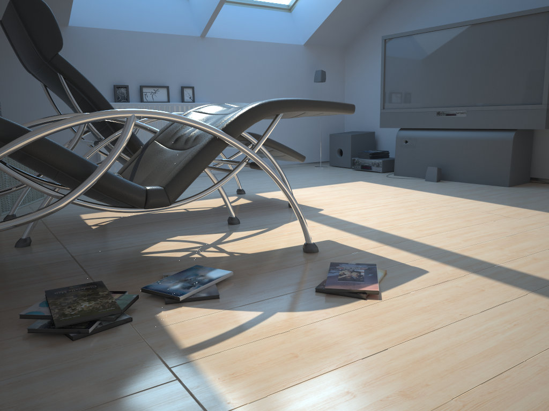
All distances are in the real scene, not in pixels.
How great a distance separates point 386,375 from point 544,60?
359cm

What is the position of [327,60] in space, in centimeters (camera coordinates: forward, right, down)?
(611, 69, -186)

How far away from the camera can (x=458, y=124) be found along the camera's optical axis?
4.42 meters

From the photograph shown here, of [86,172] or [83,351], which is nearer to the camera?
[83,351]

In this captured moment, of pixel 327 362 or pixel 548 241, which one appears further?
pixel 548 241

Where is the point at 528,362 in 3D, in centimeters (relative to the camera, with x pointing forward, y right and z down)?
(122, 65, 40)

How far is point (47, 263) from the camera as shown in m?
2.15

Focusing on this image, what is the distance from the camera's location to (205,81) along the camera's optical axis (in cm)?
523

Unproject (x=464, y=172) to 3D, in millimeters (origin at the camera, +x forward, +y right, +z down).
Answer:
(4392, 1751, -310)

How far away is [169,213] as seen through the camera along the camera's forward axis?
3223mm

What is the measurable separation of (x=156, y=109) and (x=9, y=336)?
3.71 m

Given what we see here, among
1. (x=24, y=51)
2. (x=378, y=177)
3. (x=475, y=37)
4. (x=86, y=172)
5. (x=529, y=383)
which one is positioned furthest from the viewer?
(x=378, y=177)

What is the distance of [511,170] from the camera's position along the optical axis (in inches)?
160

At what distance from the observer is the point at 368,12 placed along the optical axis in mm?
5573

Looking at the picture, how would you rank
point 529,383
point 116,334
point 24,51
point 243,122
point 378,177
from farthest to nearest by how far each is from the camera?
point 378,177, point 24,51, point 243,122, point 116,334, point 529,383

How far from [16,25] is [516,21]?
12.1ft

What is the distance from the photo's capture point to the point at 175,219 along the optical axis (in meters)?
3.05

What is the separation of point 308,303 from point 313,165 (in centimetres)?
469

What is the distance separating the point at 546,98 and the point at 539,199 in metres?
0.91

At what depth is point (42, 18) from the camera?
238 centimetres

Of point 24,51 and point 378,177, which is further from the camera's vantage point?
point 378,177

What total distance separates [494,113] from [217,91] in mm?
2859

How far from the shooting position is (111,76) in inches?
184
